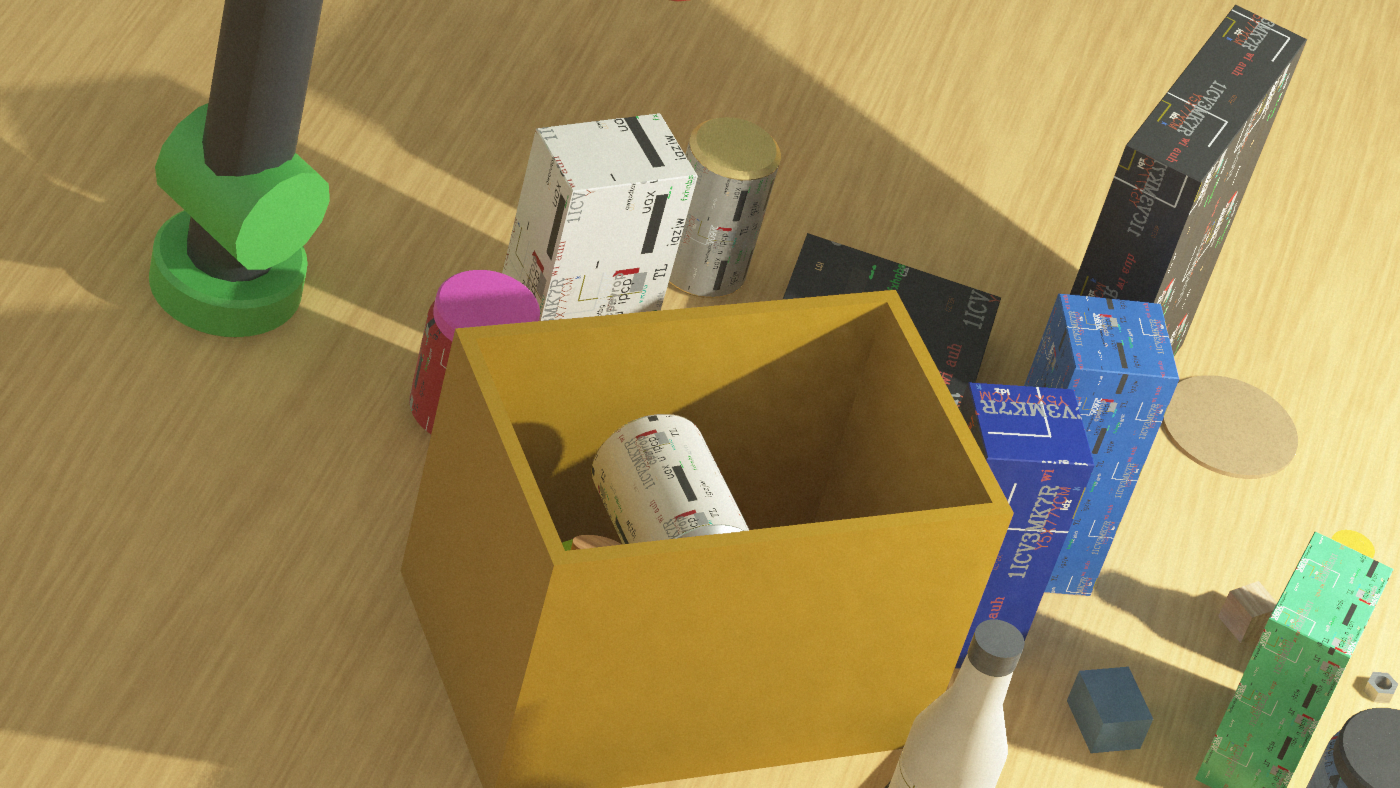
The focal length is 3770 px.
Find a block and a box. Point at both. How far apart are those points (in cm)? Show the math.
Block: at (1109, 709), depth ~ 246.5 cm
Box: at (1295, 667), depth ~ 238.4 cm
Offset across the image ~ 11.4 cm
Depth offset = 246.5 - 238.4 = 8.1 cm
Distance = sqrt(offset across the image**2 + depth offset**2) = sqrt(11.4**2 + 8.1**2) = 14.0 cm
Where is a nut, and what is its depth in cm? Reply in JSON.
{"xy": [1382, 682], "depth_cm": 257.4}
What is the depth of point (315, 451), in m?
2.525
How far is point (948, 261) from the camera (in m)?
2.806
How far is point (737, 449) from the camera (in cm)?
247.4
